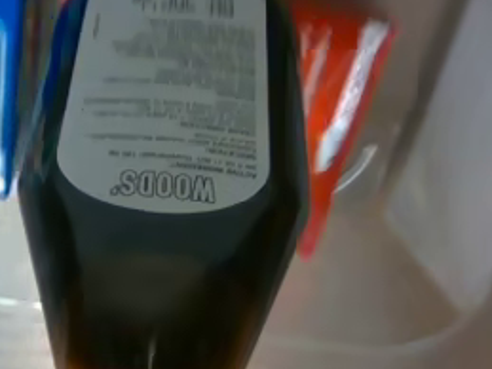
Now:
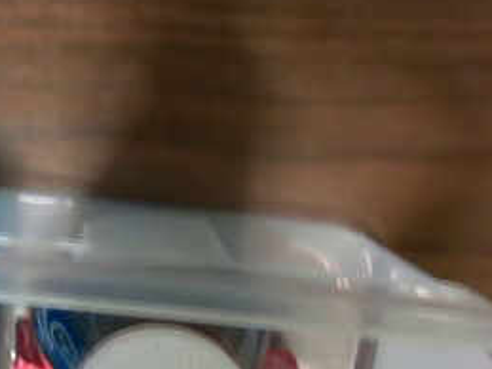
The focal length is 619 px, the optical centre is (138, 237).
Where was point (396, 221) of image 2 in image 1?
out of view
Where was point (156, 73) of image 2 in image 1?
out of view
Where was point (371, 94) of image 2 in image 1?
out of view
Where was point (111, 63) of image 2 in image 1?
out of view
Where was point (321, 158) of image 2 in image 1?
out of view
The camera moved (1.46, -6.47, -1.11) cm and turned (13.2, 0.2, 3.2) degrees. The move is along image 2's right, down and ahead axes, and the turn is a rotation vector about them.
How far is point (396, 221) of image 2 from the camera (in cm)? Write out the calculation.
Same point in image 1: out of view, so can't triangulate
Depth ≈ 19.5 cm
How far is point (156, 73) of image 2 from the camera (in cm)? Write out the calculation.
Same point in image 1: out of view, so can't triangulate
Depth ≈ 18.3 cm
